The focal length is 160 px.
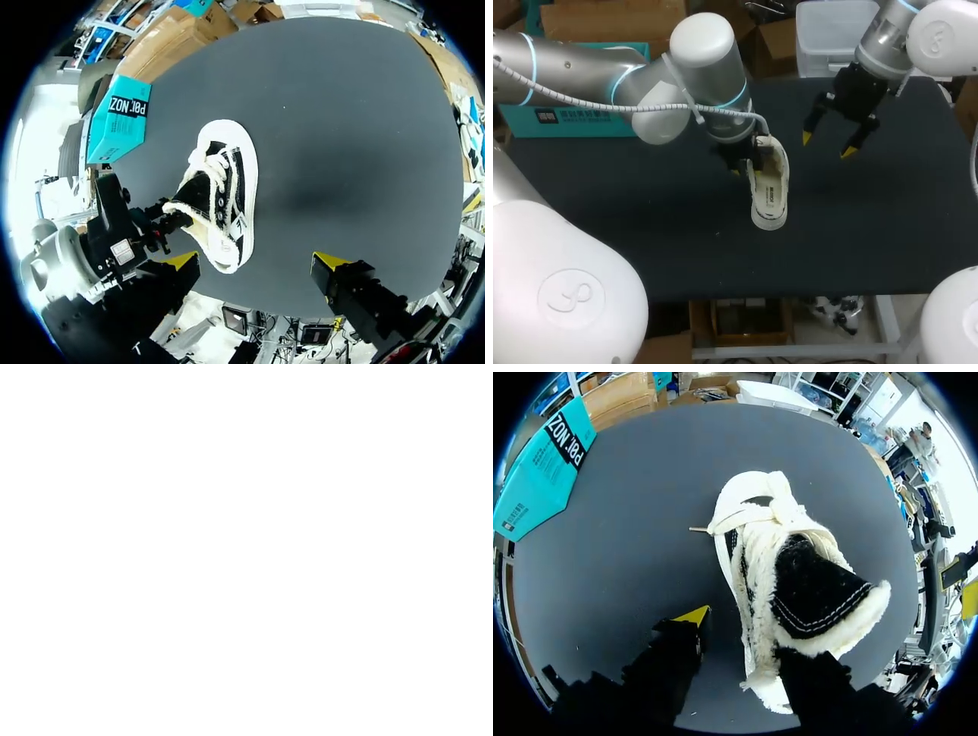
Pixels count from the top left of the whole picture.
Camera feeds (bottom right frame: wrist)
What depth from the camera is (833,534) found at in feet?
0.661

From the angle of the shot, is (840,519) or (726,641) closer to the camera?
(726,641)

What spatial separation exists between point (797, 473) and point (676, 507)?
0.616 ft

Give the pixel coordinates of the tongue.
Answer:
(814, 593)

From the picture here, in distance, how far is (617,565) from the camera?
0.147 m

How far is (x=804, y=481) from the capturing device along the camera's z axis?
8.62 inches

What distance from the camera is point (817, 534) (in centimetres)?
9.6

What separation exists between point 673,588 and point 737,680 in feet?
0.414

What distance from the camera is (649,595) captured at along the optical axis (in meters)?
0.146

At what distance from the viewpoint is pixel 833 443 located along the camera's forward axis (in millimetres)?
286

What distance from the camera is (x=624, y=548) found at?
154 mm

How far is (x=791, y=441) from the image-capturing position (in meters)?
0.247

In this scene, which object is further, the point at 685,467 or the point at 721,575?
the point at 685,467

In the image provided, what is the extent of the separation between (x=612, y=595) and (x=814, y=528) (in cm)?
20.9

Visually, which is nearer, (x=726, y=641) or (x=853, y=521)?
(x=726, y=641)

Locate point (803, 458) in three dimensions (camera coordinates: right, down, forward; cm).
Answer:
(12.1, -16.5, 23.6)

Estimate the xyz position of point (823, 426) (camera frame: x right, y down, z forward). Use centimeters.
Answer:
(24.8, -35.6, 30.8)

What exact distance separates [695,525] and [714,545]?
3.1 centimetres
